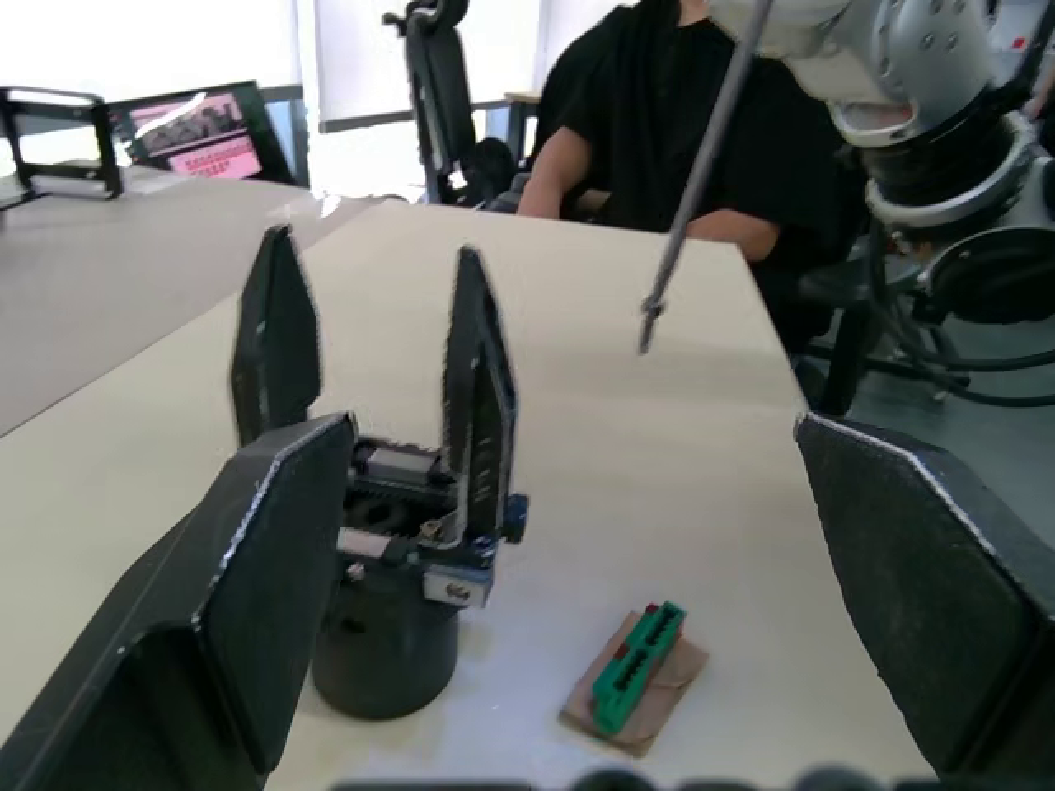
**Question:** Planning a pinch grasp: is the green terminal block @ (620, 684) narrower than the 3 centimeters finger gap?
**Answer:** yes

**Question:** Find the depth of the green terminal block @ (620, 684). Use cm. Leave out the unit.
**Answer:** 20

